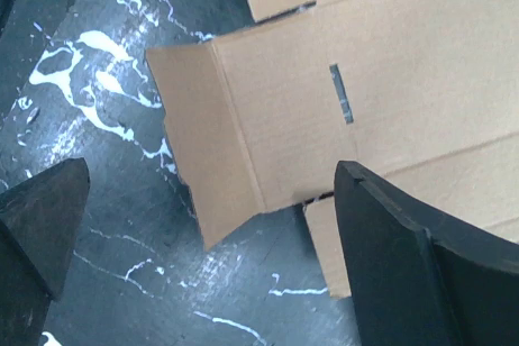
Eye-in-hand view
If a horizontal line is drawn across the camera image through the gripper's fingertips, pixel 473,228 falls below it.
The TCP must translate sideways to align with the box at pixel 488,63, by 13.7 centimetres to the right.
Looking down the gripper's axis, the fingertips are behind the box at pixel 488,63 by 9.0 centimetres.
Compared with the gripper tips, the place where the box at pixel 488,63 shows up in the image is higher.
